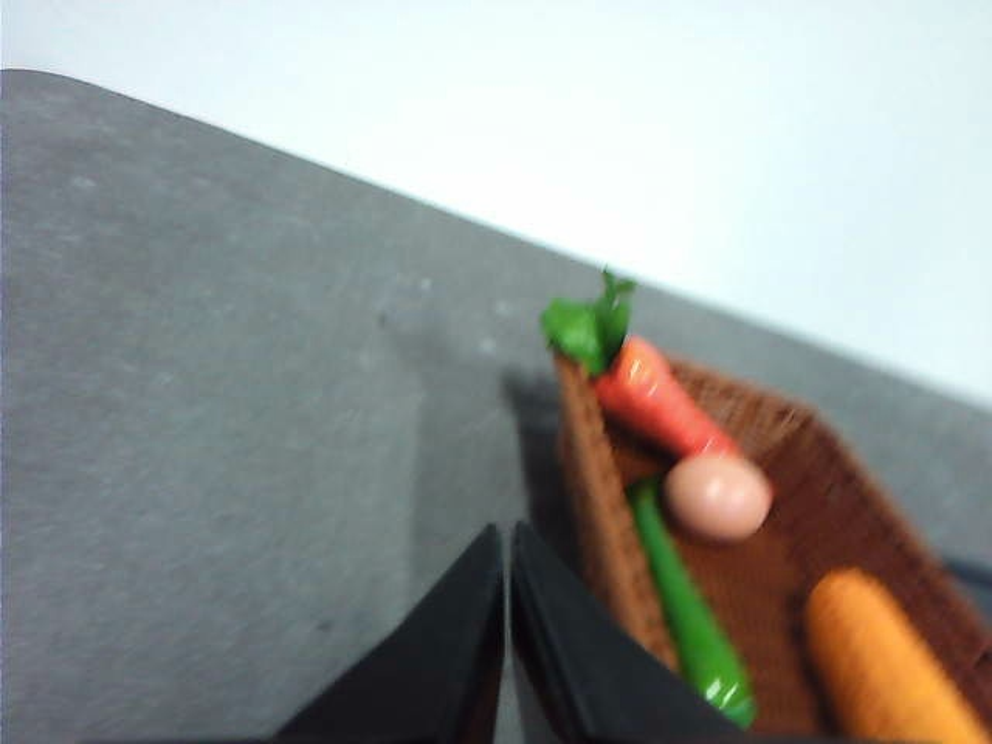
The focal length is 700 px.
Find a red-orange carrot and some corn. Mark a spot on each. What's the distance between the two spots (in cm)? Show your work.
Red-orange carrot: at (659, 396), depth ≈ 39.7 cm
Corn: at (884, 659), depth ≈ 29.8 cm
Difference across the image ≈ 13.0 cm
Depth difference = 39.7 - 29.8 = 9.9 cm
Straight-line distance = √(difference across the image² + depth difference²) = √(13.0² + 9.9²) = 16.3 cm
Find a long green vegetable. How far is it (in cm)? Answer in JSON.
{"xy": [690, 613], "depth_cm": 28.0}
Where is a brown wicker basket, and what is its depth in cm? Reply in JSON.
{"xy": [586, 481], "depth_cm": 30.7}
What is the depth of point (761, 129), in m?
0.750
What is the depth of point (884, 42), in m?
0.709
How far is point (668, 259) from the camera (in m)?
0.823
